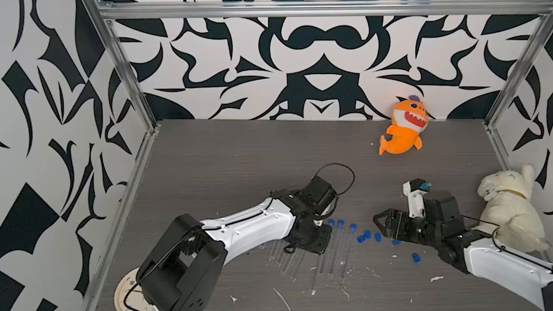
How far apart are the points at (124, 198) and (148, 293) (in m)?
0.707
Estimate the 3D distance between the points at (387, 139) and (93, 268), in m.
0.914
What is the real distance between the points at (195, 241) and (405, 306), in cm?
56.3
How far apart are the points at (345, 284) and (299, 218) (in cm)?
32.4
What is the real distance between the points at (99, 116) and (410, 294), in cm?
95.0
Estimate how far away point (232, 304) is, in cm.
85.5
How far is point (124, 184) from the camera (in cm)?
113.8
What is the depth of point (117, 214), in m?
1.067
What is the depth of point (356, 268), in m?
0.908
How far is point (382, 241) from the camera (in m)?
0.958
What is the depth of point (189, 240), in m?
0.528
